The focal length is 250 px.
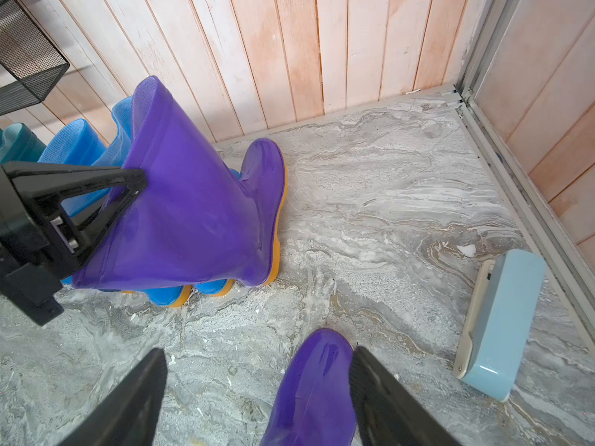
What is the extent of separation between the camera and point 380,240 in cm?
41.9

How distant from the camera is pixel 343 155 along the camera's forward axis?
0.509m

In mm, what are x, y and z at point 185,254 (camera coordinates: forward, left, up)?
(227, 109, -28)

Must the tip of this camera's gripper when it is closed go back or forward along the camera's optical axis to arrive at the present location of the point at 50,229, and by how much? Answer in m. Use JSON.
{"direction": "forward", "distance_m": 0.036}

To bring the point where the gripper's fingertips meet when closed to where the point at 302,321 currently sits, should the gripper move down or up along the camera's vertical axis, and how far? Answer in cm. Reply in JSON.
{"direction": "down", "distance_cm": 8.7}

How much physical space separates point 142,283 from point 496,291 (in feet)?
1.203

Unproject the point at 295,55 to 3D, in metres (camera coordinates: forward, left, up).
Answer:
(0.489, 0.007, 0.305)

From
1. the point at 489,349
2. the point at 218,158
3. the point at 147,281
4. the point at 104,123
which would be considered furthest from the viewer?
the point at 104,123

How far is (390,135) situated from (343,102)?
136mm

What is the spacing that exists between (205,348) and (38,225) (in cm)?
31.3

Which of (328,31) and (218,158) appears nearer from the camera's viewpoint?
(218,158)

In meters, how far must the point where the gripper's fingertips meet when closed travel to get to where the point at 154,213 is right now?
0.161

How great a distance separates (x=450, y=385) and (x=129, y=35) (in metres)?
0.710

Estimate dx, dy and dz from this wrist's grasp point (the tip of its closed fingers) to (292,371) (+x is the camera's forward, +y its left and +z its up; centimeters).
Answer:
(22.3, -0.6, -12.5)

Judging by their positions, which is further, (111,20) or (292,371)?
(111,20)

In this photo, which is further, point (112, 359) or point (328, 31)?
point (328, 31)

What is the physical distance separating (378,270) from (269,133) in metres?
0.377

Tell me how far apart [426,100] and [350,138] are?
16.1 cm

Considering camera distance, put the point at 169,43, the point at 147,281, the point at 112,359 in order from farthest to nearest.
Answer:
the point at 169,43 → the point at 112,359 → the point at 147,281

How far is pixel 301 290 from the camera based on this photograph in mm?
400

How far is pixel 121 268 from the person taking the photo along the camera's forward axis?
181 millimetres

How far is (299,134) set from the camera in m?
0.556

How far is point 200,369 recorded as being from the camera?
14.33 inches

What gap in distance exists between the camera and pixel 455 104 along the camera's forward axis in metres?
0.532

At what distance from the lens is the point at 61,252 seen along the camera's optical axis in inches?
5.47

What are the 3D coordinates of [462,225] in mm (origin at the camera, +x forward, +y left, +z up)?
(410, -238, -3)

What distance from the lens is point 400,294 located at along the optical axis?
1.243ft
